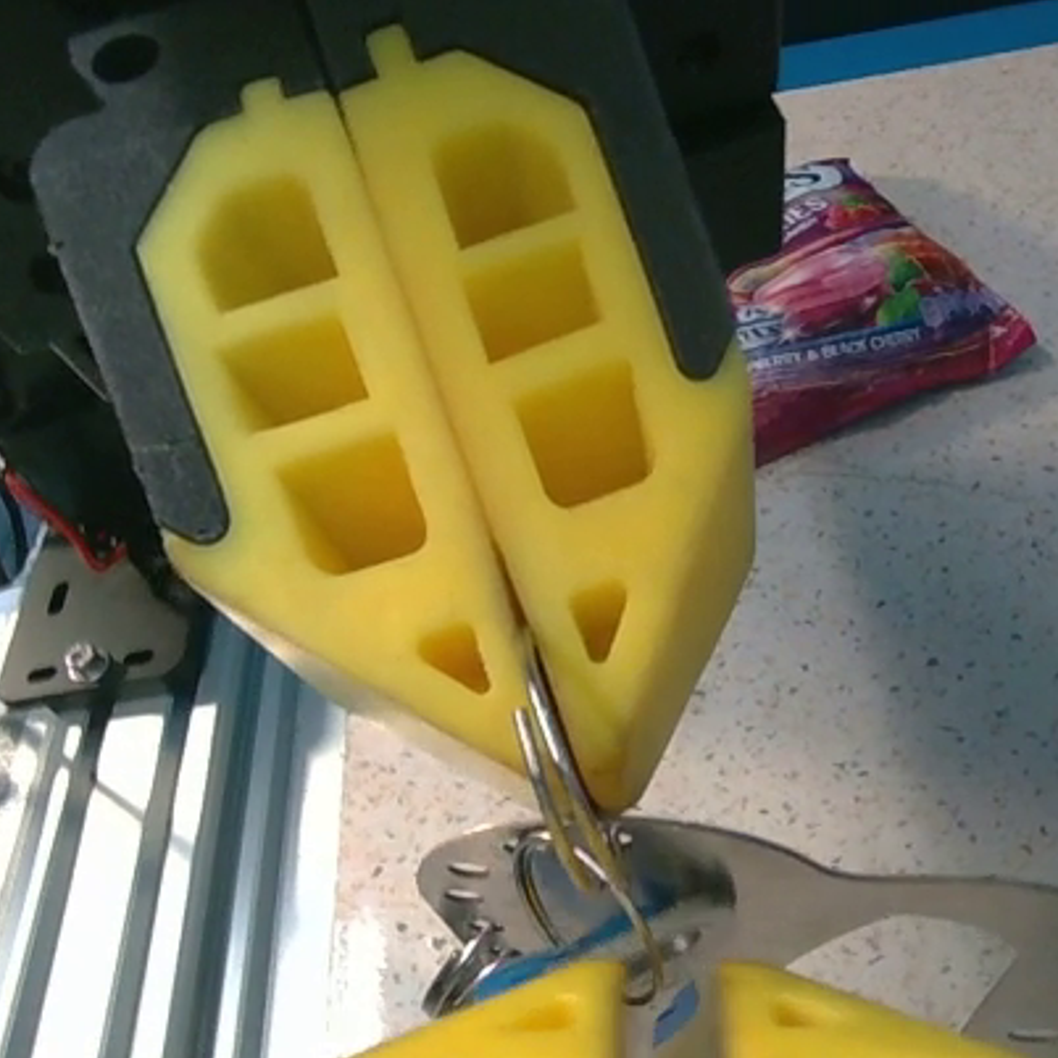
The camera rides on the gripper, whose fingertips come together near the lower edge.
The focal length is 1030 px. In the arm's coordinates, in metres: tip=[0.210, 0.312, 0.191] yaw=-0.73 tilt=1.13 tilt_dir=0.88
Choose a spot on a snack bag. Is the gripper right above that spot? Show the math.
Snack bag: pixel (867, 317)
Going straight down, the gripper lands: below the image
Gap right in the image ≈ 0.063 m
Gap up in the image ≈ 0.301 m
Image right, in the arm's axes = (cos(yaw), sin(yaw)) = (cos(-0.73), sin(-0.73)) = (0.745, -0.667)
Image up, in the arm's axes = (-sin(yaw), cos(yaw)) = (0.667, 0.745)
Move = gap right · image right + gap up · image up = 0.063 · (0.745, -0.667) + 0.301 · (0.667, 0.745) = (0.248, 0.182) m
New position = tip + move = (0.210, 0.312) + (0.248, 0.182) = (0.458, 0.494) m
Distance to move = √(0.248² + 0.182²) = 0.308 m
Lined up (within 0.02 m)? 0.308 ≥ 0.02, so no
